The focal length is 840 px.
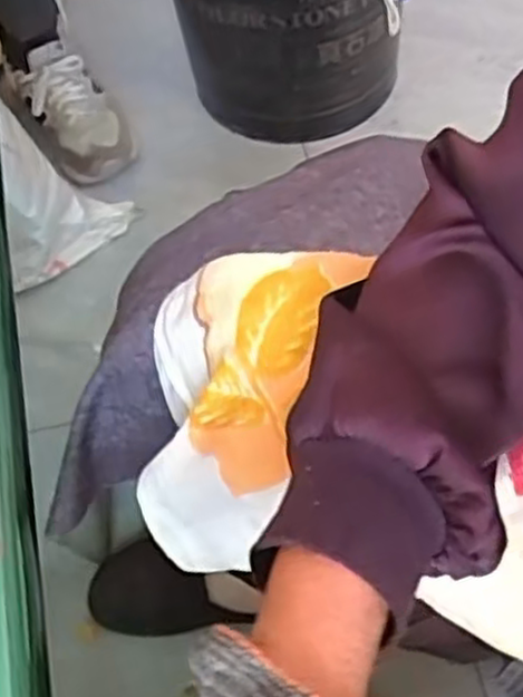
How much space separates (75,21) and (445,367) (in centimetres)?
111.5

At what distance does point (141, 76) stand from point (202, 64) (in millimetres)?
252

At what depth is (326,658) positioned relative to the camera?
263 mm

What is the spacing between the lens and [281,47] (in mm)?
1003

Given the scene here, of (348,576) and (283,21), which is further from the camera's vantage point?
(283,21)

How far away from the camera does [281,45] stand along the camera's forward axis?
3.289 ft

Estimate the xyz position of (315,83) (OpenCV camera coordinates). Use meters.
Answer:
(0.069, -0.341, 1.066)

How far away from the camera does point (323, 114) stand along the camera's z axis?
3.708 feet

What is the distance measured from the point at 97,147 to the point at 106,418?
1.841 feet

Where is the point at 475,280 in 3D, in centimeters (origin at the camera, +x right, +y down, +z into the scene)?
(8.5, -2.7, 32.8)

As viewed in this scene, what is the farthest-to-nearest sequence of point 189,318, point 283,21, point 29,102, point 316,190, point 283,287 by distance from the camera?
point 29,102 > point 283,21 > point 316,190 > point 189,318 > point 283,287

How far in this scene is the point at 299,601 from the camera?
0.272 metres

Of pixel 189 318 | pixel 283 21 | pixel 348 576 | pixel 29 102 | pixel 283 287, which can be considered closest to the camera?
pixel 348 576

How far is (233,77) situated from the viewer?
110.6 centimetres

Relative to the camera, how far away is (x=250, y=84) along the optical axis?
43.06 inches

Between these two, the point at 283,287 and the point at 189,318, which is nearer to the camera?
the point at 283,287

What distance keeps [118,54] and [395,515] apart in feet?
3.870

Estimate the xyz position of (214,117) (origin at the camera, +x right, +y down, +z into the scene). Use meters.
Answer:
(-0.068, -0.340, 1.232)

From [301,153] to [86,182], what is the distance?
31.2cm

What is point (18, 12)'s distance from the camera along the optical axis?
100.8 cm

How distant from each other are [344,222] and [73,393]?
0.452 meters

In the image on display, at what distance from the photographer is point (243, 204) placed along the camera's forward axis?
74.5 cm

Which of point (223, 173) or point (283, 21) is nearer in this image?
point (283, 21)
